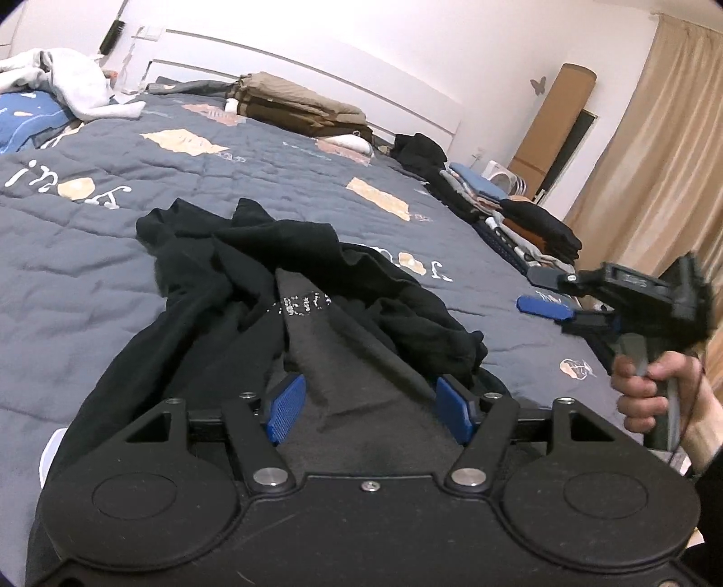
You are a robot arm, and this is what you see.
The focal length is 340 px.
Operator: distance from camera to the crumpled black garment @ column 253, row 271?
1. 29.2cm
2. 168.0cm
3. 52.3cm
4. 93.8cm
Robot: 1
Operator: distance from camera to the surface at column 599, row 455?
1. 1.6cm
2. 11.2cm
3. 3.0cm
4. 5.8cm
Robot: 4
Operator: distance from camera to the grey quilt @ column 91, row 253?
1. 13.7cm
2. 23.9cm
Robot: 2
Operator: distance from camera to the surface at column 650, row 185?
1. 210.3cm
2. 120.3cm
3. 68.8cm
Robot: 2
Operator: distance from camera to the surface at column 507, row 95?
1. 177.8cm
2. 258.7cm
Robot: 1
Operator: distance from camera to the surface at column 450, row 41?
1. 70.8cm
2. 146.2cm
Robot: 2
